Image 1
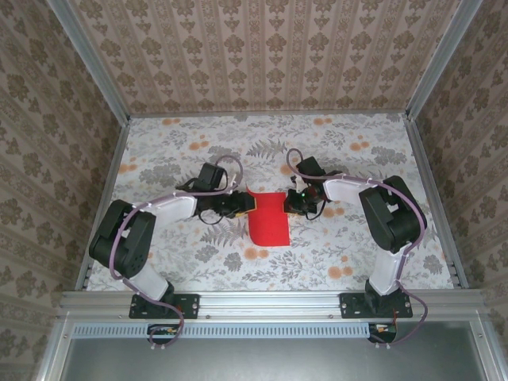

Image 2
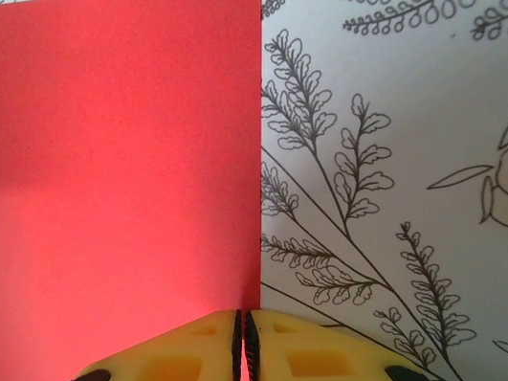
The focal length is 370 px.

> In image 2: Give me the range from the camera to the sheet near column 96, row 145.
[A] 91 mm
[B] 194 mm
[A] 91 mm
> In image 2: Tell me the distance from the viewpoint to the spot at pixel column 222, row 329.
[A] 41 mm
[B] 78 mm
[B] 78 mm
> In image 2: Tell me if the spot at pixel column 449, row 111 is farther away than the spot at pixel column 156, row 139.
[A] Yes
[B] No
[B] No
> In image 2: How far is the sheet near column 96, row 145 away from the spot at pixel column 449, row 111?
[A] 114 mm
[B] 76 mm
[B] 76 mm
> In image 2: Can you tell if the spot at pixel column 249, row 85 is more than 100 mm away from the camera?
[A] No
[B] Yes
[A] No
